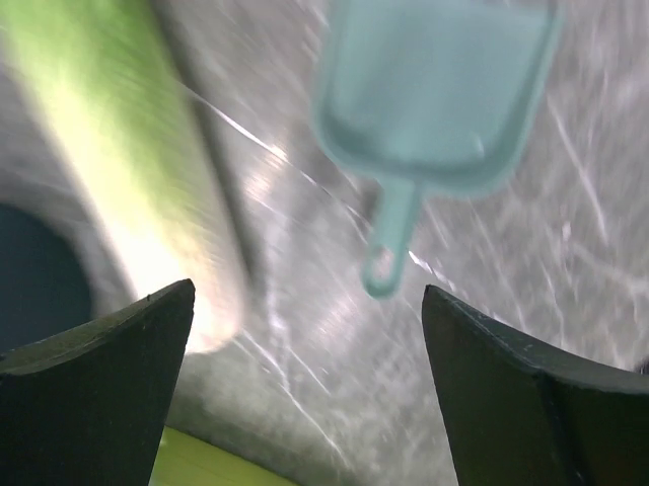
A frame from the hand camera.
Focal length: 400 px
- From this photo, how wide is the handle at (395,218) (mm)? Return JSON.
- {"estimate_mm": 28}
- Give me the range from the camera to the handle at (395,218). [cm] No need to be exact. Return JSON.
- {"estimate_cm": 30}
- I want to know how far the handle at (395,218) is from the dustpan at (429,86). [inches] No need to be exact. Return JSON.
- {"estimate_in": 4}
